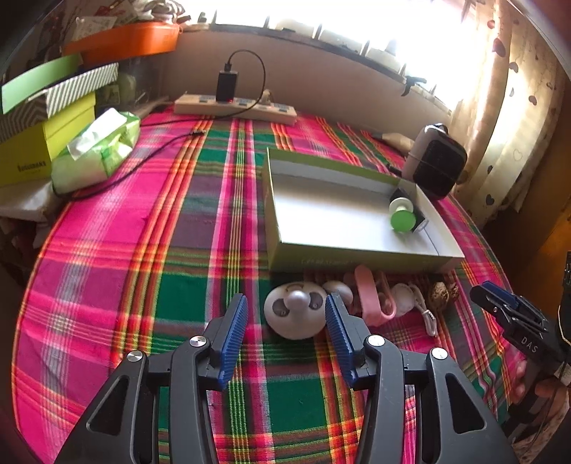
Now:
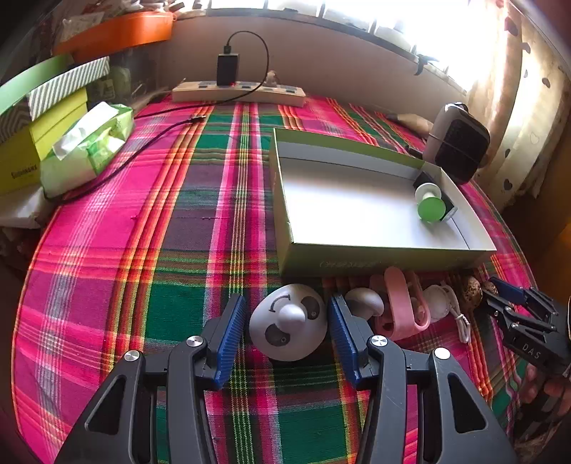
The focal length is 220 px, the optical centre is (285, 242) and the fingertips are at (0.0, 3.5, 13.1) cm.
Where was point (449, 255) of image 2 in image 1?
[417, 259]
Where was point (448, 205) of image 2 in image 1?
[419, 218]
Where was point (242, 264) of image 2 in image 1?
[238, 260]
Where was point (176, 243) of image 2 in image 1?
[182, 241]
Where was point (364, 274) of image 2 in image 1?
[340, 271]
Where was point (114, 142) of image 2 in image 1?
[123, 148]
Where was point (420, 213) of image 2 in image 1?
[392, 224]
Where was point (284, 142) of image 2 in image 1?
[275, 160]
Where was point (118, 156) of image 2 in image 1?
[127, 162]
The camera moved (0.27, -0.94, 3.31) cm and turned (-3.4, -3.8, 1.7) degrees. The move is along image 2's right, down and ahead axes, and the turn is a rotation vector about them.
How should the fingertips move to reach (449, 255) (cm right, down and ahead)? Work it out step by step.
Match in image 1: (417, 259)
Lens distortion: too large to triangulate
Estimated depth: about 14.1 cm
Right of the camera: about 13.1 cm
Down from the camera: about 1.0 cm
Offset = (right, down, depth) - fingertips = (13.1, 1.0, 14.1) - (0.0, 3.5, 13.1) = (13.1, -2.5, 1.0) cm
Between the fingers? no
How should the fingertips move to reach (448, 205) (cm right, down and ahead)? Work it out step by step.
Match in image 1: (419, 218)
Lens distortion: too large to triangulate
Estimated depth: about 20.1 cm
Right of the camera: about 18.9 cm
Down from the camera: about -4.3 cm
Offset = (right, down, depth) - fingertips = (18.9, -4.3, 20.1) - (0.0, 3.5, 13.1) = (18.9, -7.8, 7.0) cm
Between the fingers? no
